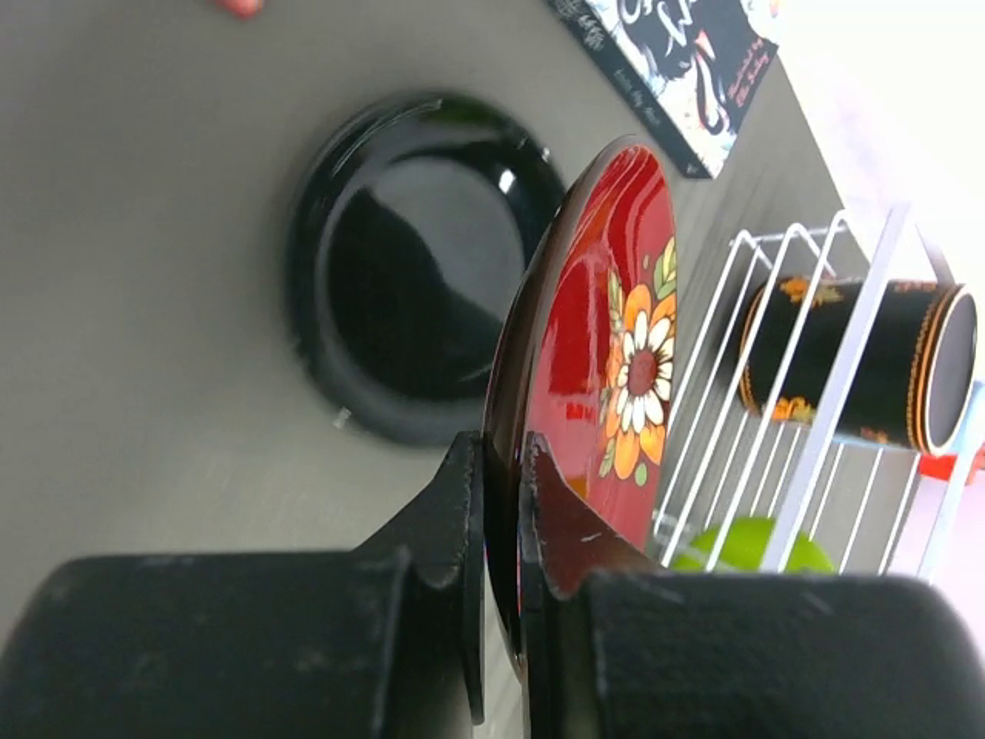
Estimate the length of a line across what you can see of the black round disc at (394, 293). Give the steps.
Actual size ≈ 13.6 cm
Endpoints: (351, 412), (466, 99)
Apparent size = √((466 − 351)² + (412 − 99)²) = 333 px
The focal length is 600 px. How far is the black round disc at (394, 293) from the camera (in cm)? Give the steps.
Distance = focal length × actual size / apparent size = 600 × 13.6 / 333 = 24.5 cm
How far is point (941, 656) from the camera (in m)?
0.031
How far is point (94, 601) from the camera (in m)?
0.033
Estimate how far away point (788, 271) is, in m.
0.467
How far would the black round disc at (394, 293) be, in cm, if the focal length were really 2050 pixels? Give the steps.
Distance = focal length × actual size / apparent size = 2050 × 13.6 / 333 = 83.7 cm
